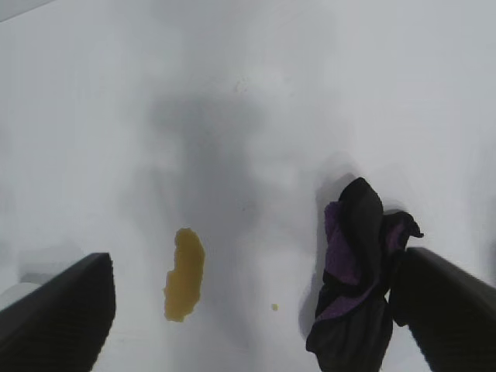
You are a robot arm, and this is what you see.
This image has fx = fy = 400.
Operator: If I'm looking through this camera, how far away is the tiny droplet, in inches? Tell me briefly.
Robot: Around 11.7 in.
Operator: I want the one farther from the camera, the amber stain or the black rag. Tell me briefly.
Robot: Farther: the amber stain
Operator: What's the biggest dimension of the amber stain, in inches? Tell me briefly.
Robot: That's around 3.0 in.
